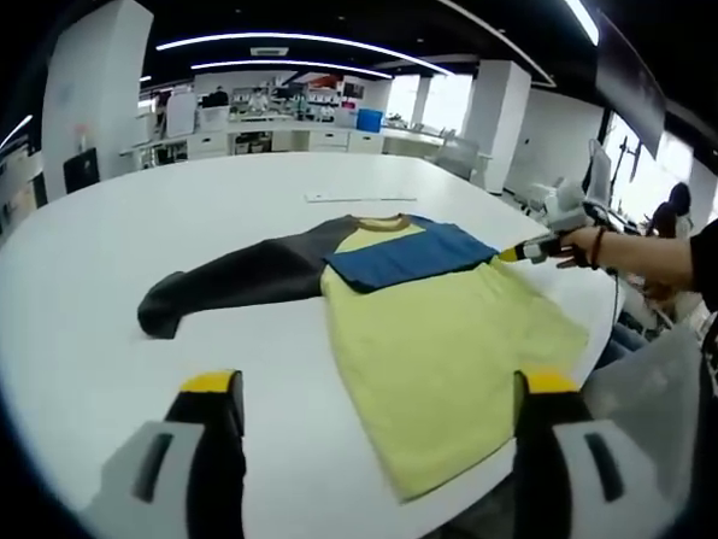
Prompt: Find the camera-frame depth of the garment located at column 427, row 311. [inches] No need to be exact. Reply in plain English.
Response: Approximately 12 in.

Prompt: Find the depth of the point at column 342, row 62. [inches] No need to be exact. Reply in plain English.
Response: Approximately 189 in.

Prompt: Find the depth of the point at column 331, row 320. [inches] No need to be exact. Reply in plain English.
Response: Approximately 11 in.

